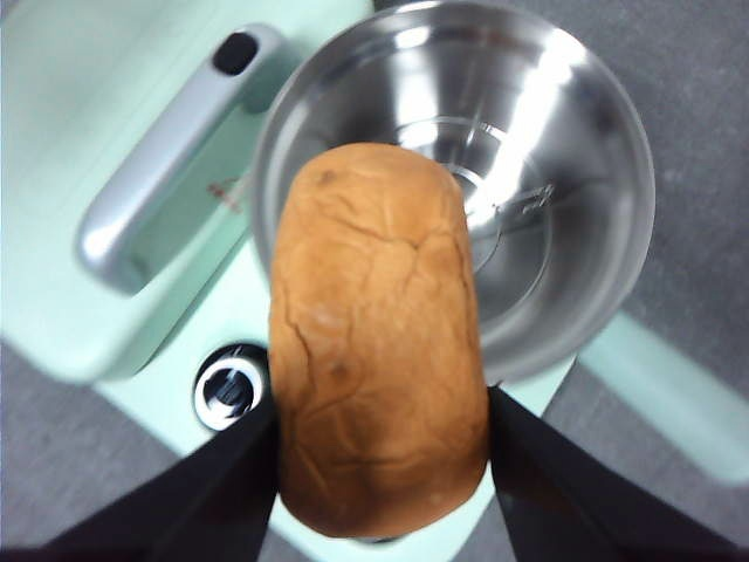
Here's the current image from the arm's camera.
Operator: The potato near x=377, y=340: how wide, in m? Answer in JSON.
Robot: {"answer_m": 0.042}
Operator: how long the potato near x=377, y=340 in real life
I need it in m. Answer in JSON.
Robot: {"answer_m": 0.082}
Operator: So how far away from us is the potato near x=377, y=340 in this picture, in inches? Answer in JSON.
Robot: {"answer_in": 4.0}
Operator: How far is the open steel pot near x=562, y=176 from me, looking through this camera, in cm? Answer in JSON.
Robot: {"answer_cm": 23.6}
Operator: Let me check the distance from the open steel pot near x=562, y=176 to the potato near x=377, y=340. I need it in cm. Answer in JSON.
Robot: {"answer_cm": 16.7}
